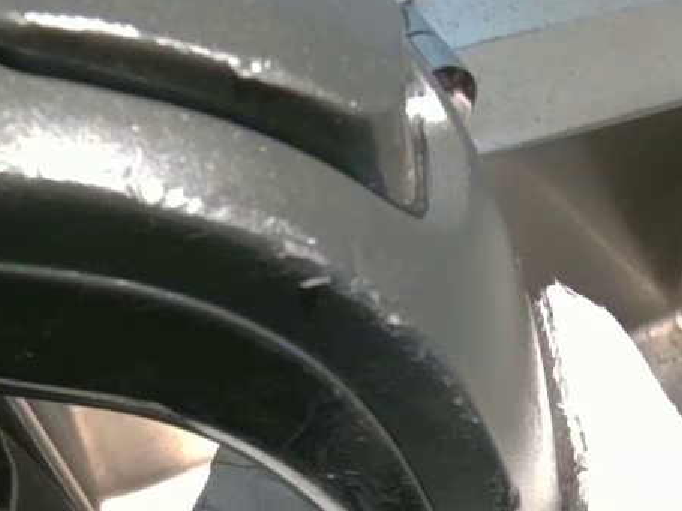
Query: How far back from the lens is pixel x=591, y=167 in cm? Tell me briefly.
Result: I'd estimate 62.6 centimeters.
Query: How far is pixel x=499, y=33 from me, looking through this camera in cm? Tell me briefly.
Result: That's 61.3 centimeters.
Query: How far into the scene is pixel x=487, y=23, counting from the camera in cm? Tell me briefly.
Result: About 59.8 centimeters from the camera.
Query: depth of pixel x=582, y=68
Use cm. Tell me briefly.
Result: The camera is 61.9 centimeters from pixel x=582, y=68.
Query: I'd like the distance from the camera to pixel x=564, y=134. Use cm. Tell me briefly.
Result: It's about 60.6 centimeters away.
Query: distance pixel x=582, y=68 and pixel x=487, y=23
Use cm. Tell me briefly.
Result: Just about 6.9 centimeters.
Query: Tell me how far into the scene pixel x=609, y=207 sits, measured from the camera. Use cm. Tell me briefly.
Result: I'd say 65.8 centimeters.
